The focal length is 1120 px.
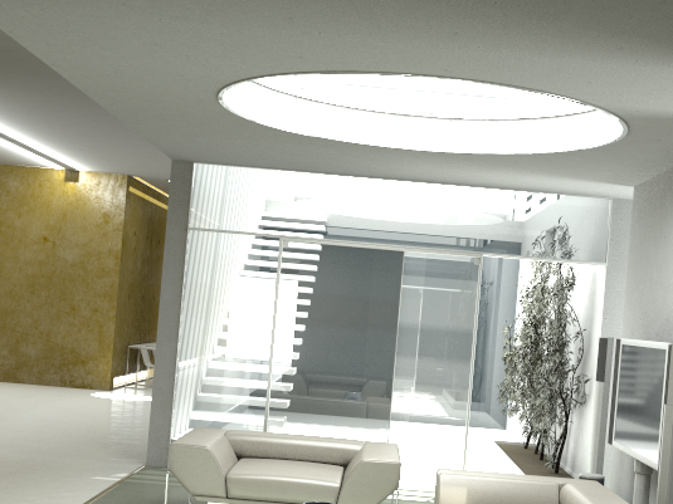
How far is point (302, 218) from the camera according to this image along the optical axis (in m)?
9.89

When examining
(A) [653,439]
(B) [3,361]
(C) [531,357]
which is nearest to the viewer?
(A) [653,439]

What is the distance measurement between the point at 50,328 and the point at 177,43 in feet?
40.7

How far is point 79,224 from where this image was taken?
676 inches

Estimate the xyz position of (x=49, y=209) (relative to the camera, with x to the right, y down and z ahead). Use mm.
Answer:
(-4333, -637, 17201)

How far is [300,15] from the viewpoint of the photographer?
470cm

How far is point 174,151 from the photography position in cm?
938

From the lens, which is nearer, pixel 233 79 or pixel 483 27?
pixel 483 27

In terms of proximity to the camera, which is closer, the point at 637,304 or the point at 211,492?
the point at 211,492

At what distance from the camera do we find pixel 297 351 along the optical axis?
32.1 feet

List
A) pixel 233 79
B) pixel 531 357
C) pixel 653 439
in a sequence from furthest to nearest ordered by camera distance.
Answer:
pixel 531 357 > pixel 653 439 > pixel 233 79

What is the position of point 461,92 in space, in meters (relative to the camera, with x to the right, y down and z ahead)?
(0.81, -1.03, 7.26)

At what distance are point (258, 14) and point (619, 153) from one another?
3.49 metres

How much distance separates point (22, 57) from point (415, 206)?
348cm

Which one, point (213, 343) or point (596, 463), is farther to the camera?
point (213, 343)

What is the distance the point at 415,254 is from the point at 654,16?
5.68m

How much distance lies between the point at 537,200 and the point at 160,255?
1148cm

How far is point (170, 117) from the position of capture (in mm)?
7648

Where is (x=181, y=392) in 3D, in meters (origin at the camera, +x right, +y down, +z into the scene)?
(-1.36, 1.24, 9.84)

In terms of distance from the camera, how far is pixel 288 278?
982 cm

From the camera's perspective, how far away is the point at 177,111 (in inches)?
290

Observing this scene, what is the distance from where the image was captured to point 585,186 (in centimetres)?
923

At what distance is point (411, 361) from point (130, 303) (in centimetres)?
918
